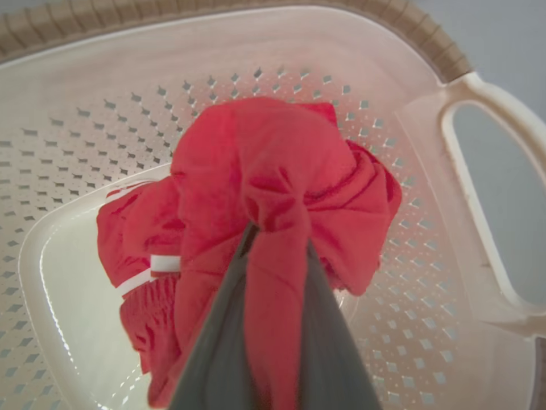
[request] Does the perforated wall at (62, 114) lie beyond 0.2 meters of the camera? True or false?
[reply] False.
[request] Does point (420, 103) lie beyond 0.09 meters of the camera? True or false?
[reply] True.
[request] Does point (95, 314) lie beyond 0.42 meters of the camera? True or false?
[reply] False.
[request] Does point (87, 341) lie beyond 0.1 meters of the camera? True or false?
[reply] True.
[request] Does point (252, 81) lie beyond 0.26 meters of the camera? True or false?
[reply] False.
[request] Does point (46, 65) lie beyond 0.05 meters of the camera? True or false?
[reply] True.
